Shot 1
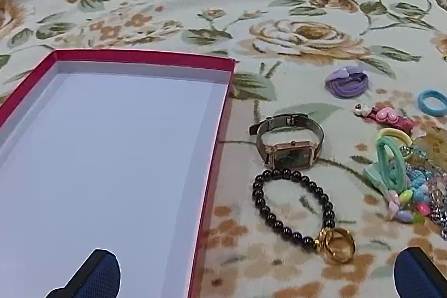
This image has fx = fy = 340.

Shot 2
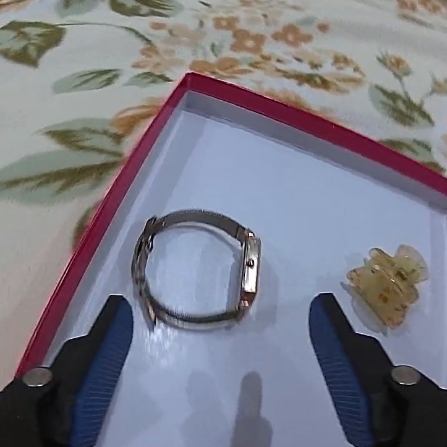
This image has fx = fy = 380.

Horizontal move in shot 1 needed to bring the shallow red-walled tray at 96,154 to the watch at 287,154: right.
